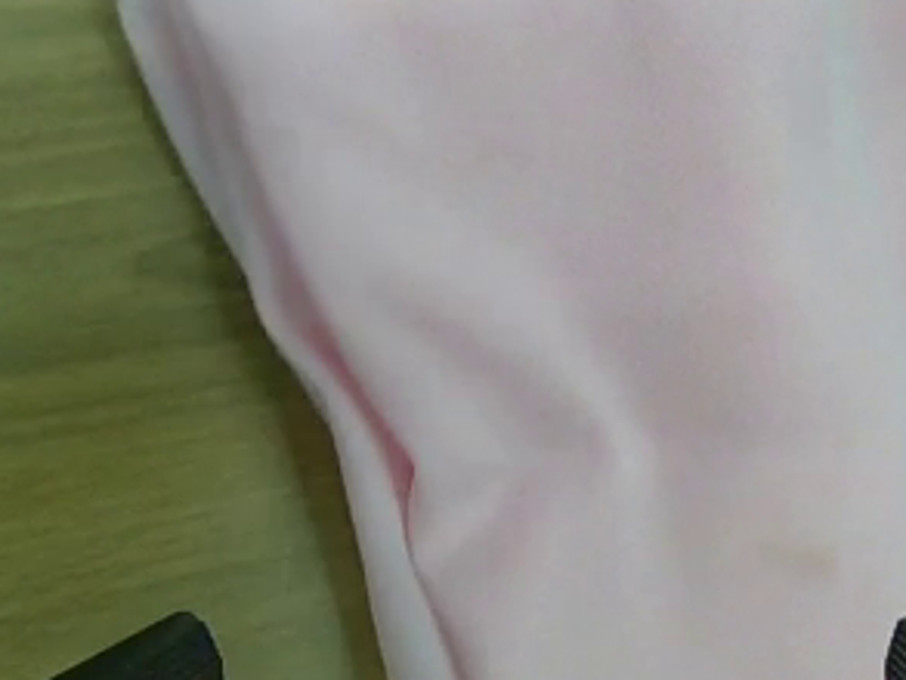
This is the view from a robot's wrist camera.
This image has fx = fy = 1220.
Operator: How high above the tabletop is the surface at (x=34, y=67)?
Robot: about 0.0cm
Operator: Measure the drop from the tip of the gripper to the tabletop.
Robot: about 8.5cm
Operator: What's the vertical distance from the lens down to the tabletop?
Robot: about 21.4cm
